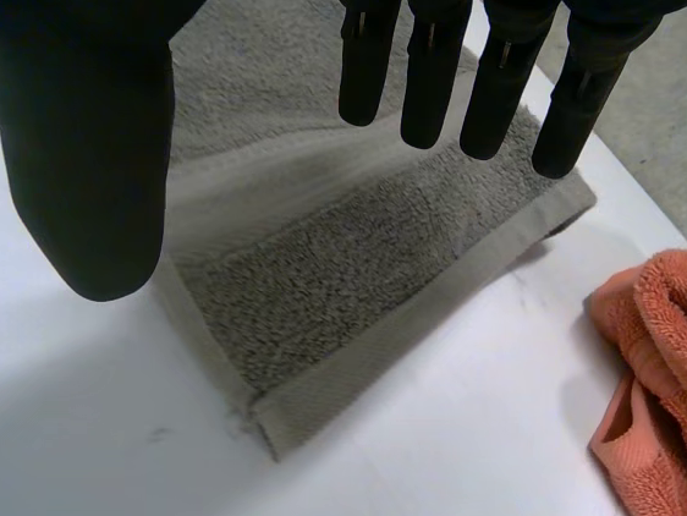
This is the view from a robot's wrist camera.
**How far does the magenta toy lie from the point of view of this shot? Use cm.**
magenta toy not found

**I need the actual distance from the spot at <147, 479> to the spot at <350, 362>, not the on-screen one. Use cm.**
7.5

